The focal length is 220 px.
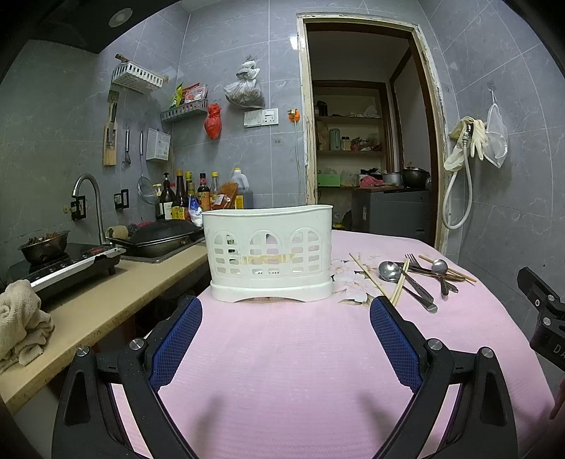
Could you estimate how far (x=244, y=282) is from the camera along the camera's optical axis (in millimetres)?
298

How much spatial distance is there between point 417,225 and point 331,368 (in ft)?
4.72

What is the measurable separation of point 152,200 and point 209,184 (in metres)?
0.31

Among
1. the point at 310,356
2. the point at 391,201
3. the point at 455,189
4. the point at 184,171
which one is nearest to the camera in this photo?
the point at 310,356

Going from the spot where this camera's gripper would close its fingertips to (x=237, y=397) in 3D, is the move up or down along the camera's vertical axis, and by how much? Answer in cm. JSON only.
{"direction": "down", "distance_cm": 9.4}

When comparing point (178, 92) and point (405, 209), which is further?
point (405, 209)

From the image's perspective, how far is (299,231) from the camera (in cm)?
27.8

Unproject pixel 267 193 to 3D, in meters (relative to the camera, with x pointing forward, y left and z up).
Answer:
(1.034, 0.078, 0.215)

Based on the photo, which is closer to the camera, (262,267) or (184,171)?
(262,267)

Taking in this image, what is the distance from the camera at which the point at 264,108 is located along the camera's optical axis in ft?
3.05

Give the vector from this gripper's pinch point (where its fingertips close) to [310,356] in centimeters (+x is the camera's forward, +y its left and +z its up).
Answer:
(5.7, -2.6, -8.0)

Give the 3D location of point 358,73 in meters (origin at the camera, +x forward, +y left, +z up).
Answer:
(1.763, -0.818, 1.807)

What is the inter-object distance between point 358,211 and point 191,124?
1.30m

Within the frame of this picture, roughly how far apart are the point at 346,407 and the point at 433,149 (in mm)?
1260

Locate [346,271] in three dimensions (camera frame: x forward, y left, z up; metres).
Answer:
(0.390, -0.118, -0.062)

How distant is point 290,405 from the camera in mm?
130

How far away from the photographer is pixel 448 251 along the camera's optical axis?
0.92m

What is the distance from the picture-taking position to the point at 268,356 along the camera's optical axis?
0.618 ft

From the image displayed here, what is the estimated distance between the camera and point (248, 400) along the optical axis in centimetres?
13.4

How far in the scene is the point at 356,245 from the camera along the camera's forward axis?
0.54 metres

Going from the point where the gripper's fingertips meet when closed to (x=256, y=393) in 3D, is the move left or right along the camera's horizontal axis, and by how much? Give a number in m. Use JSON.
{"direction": "left", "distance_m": 0.022}

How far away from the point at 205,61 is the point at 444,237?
1666 millimetres

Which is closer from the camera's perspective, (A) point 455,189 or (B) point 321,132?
(A) point 455,189

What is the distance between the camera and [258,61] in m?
0.87

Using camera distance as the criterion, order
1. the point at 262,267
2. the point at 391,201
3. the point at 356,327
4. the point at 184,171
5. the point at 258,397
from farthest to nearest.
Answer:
the point at 391,201
the point at 184,171
the point at 262,267
the point at 356,327
the point at 258,397

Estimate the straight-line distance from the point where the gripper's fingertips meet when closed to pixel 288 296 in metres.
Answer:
0.17

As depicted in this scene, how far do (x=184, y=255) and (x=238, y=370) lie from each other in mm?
415
